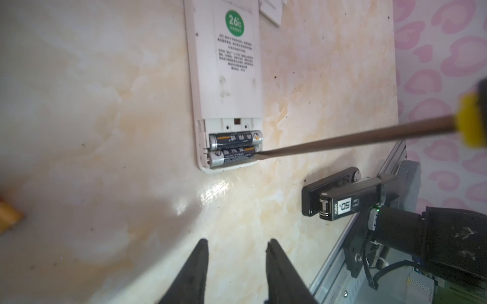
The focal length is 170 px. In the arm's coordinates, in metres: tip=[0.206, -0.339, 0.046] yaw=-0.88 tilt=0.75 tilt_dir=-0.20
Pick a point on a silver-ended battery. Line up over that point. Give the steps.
Silver-ended battery: pixel (222, 140)
Going straight down, the gripper lands at: (204, 225)
Gap right in the image ≈ 0.006 m
Gap up in the image ≈ 0.057 m
Image right, in the arm's axes = (cos(yaw), sin(yaw)) = (cos(-0.88), sin(-0.88)) = (0.637, -0.771)
Image up, in the arm's axes = (-sin(yaw), cos(yaw)) = (0.771, 0.637)
Move = gap right × image right + gap up × image up = 0.006 × (0.637, -0.771) + 0.057 × (0.771, 0.637) = (0.048, 0.032) m
New position = tip + move = (0.206, -0.339) + (0.048, 0.032) = (0.254, -0.307) m
Distance to move = √(0.048² + 0.032²) = 0.058 m
Lined up before the move (within 0.02 m)? 0.058 ≥ 0.02, so no
